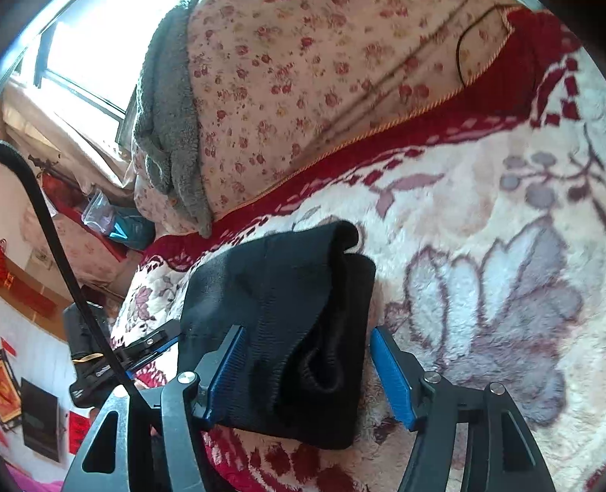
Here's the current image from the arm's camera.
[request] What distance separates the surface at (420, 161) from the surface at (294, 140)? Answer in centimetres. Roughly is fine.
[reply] 26 centimetres or so.
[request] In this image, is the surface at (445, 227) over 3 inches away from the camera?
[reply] Yep.
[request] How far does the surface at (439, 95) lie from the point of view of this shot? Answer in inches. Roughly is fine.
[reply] 10 inches, roughly.
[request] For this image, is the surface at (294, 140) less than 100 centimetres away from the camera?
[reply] Yep.
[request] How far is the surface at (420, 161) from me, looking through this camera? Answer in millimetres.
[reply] Somewhere near 217 millimetres.
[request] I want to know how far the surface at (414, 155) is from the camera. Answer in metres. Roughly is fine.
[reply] The camera is 0.23 metres from the surface at (414, 155).
